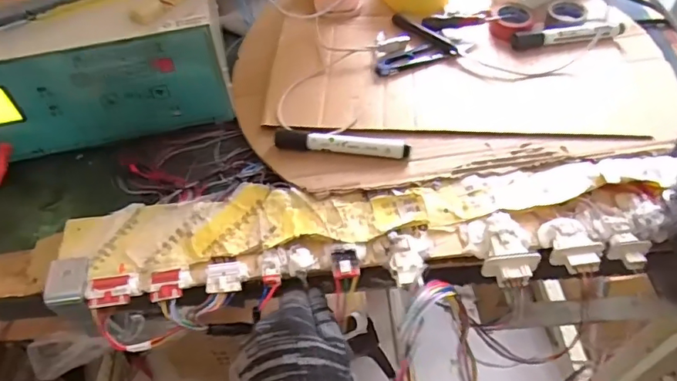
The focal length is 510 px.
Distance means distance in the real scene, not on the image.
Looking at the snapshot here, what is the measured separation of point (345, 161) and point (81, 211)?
0.264m

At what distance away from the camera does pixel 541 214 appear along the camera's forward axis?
0.453 m

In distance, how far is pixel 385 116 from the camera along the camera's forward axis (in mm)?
526

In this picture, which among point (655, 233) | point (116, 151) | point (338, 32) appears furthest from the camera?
point (338, 32)

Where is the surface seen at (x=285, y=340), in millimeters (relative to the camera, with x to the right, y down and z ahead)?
(-39, 111, 378)

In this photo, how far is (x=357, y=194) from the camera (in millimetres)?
471

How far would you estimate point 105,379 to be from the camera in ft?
3.066

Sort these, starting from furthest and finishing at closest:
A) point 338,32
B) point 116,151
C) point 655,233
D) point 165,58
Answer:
point 338,32 → point 116,151 → point 165,58 → point 655,233

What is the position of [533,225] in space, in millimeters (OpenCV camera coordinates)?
(171, 31, 449)

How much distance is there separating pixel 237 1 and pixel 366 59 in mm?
213

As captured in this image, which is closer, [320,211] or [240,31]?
[320,211]

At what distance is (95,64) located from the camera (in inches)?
18.37

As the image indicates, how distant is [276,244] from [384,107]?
0.190m

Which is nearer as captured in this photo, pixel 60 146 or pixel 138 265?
pixel 138 265

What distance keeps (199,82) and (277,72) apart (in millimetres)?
104

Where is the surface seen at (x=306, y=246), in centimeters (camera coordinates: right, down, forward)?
(-2.8, 4.8, 44.3)

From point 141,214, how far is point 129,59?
143 millimetres

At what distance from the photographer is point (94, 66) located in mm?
467

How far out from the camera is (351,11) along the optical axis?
0.636 m

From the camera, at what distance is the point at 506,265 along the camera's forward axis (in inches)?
15.99

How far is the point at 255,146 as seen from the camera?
0.518 m

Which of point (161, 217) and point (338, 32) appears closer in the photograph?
point (161, 217)

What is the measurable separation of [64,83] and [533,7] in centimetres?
52.0
